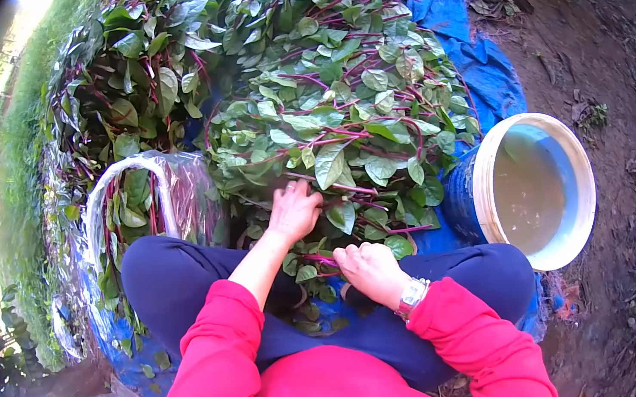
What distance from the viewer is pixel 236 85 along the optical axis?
26.48 inches

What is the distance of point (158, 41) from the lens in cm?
42.1

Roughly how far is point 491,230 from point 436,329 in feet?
0.68

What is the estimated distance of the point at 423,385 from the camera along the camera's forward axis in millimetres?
313

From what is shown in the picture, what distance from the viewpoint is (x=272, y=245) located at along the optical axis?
0.41 metres

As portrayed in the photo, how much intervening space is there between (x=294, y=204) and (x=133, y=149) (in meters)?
0.43

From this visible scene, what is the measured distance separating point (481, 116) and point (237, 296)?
2.578 feet

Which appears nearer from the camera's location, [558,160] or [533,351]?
[533,351]

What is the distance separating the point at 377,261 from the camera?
0.36m

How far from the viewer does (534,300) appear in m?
0.58

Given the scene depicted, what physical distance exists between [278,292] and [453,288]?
45.4 cm

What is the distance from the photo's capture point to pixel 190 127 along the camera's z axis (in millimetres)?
720

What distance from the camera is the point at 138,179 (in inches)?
17.39

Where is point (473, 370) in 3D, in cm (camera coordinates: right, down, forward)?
(19.2, 21.6, 23.7)

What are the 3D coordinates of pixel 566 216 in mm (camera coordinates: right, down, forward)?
(560, 23, 401)

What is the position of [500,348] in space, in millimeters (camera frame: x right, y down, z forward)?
(211, 174, 217)

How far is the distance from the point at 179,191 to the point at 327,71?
0.41 metres

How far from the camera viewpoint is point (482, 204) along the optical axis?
14.80 inches

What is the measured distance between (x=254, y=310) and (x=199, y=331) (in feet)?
0.28
